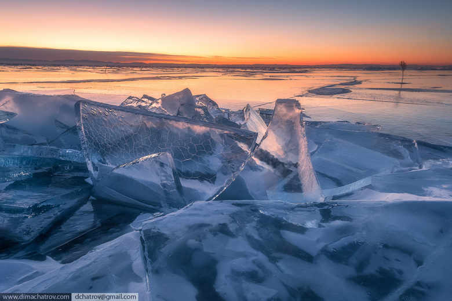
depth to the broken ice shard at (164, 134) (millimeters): 1746
